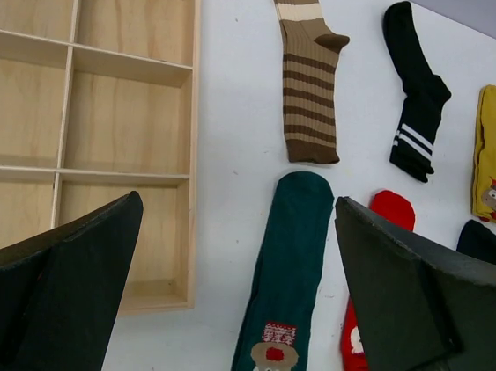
Q1. To get my fingers lined up with the red sock located at (388, 203), which way and how far do I move sideways?
A1. 192 mm to the right

Q2. I need to center on the dark teal sock located at (276, 324). Shift left or right?
A2. Right

Q3. Distance of the dark teal sock located at (276, 324) from the lens?
A3. 366 mm

